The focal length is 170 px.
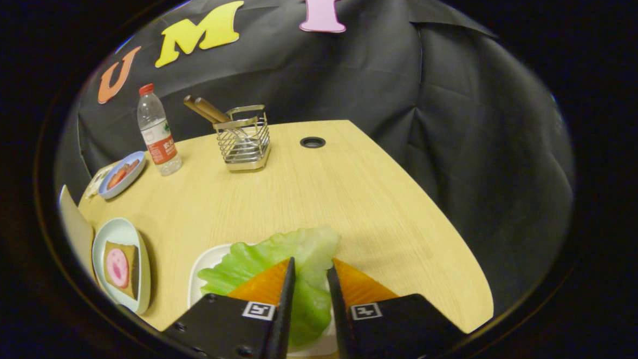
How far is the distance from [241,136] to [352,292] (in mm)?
319

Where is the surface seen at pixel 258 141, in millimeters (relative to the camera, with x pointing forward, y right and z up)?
(296, -110, 80)

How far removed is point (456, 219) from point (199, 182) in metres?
0.792

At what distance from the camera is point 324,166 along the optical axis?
31.8cm

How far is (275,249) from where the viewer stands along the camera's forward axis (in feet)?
0.493

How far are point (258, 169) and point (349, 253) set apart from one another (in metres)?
0.233

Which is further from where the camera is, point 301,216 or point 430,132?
point 430,132

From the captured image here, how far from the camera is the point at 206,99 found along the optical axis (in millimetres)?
472

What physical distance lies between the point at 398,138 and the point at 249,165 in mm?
653

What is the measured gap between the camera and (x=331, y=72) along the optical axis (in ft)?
1.745

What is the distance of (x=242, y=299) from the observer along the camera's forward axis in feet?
0.220

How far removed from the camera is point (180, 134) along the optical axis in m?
0.518

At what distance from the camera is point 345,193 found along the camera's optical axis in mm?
258

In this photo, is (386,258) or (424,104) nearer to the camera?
(386,258)

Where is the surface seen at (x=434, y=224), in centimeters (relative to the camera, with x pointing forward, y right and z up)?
(19.9, 16.3, -7.2)

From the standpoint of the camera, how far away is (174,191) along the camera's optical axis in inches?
9.85

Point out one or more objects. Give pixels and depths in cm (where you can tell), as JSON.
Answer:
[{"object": "green lettuce leaf", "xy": [270, 253], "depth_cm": 14.6}, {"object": "wooden table", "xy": [346, 202], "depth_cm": 24.1}, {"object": "water bottle", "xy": [157, 131]}, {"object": "white tray", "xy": [205, 264], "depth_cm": 13.7}, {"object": "round pink slice", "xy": [117, 267]}, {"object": "pale green plate", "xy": [143, 278]}]

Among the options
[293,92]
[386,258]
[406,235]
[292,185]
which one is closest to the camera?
[386,258]
